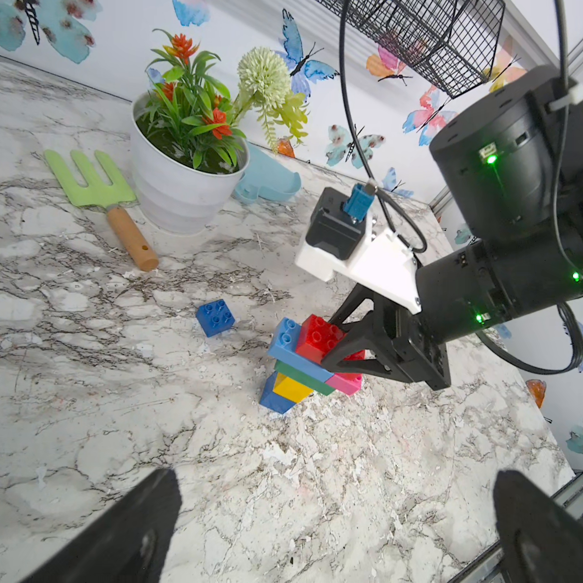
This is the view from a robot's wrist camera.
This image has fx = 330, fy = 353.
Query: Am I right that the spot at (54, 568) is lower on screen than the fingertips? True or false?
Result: True.
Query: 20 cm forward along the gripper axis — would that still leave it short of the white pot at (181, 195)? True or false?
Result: True.
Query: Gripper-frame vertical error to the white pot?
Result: 1.7 cm up.
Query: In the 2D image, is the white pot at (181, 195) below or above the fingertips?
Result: Above.
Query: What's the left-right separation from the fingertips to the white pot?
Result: 17.3 cm to the left.
